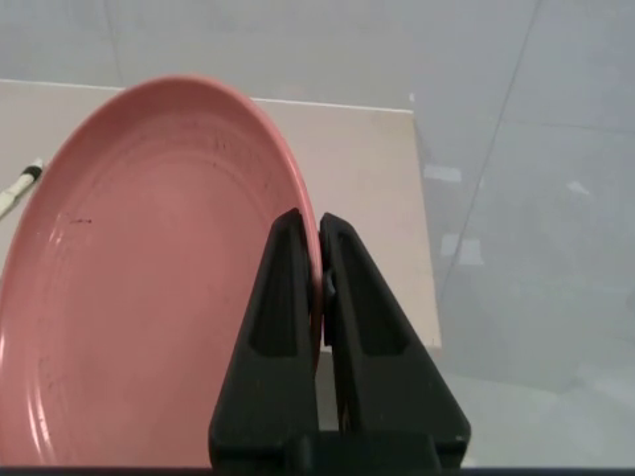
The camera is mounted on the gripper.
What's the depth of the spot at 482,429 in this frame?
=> Close to 1134 millimetres.
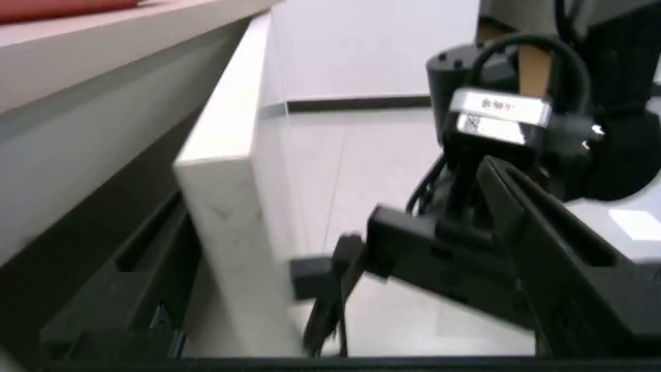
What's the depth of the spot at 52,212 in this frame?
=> Close to 157 millimetres.
